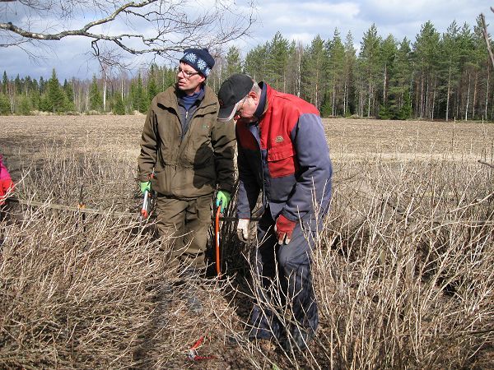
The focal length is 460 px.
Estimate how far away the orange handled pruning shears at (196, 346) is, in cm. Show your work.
Edge pixels: (187, 356), (213, 356)
True span across the line of sight ≈ 17.3 cm
Span in the image = 213 − 187 = 26 px
Distance from the camera = focal length × true span / span in the image = 460 × 17.3 / 26 = 306.1 cm
